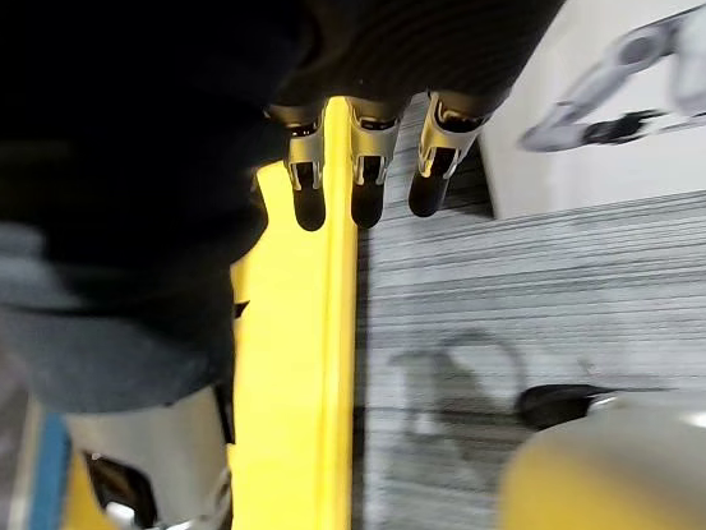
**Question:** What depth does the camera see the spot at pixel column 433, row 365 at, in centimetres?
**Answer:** 59.9

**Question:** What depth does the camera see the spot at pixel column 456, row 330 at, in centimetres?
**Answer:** 59.8

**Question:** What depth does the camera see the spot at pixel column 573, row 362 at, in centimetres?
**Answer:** 52.1

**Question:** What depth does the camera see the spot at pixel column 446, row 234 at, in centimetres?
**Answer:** 64.3

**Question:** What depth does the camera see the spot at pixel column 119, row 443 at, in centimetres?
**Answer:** 6.0

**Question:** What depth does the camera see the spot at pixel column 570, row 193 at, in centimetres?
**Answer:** 53.4

